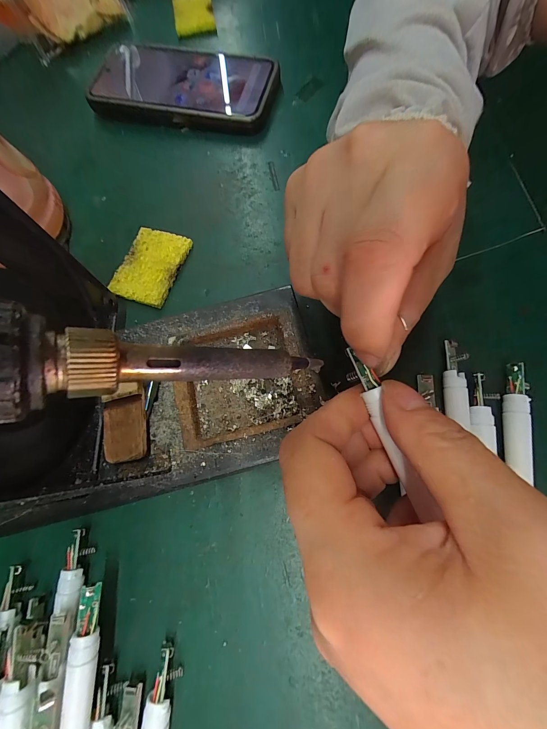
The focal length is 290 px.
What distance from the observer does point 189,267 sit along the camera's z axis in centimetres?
21.0

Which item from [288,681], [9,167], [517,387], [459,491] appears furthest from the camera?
[9,167]

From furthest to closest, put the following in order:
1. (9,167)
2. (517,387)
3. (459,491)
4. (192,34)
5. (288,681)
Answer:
(192,34), (9,167), (517,387), (288,681), (459,491)

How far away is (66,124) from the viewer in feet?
0.89

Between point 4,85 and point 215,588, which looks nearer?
point 215,588

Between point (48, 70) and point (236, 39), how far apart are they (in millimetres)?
191

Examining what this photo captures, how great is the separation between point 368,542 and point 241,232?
207 mm

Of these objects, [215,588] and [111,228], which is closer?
[215,588]

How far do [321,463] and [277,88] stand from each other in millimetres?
303

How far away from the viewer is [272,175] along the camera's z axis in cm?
23.0

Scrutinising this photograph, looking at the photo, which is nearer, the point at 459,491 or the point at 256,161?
the point at 459,491

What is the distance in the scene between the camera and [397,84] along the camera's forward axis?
147 mm

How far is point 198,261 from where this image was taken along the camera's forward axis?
0.696 ft

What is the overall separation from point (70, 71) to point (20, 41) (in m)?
0.04

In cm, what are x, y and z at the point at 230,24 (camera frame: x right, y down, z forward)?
(-4.2, -33.2, 28.8)

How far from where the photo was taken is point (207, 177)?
231 mm

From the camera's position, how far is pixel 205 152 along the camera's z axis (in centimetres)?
24.3

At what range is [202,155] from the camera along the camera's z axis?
0.24 meters

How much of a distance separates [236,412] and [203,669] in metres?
0.12

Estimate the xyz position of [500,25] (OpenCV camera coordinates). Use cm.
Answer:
(14.9, -22.3, 19.4)

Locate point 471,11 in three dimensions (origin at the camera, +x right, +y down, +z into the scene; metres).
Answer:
(0.115, -0.205, 0.171)

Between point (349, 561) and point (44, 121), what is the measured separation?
420 millimetres

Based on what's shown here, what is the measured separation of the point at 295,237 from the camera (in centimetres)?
12.9
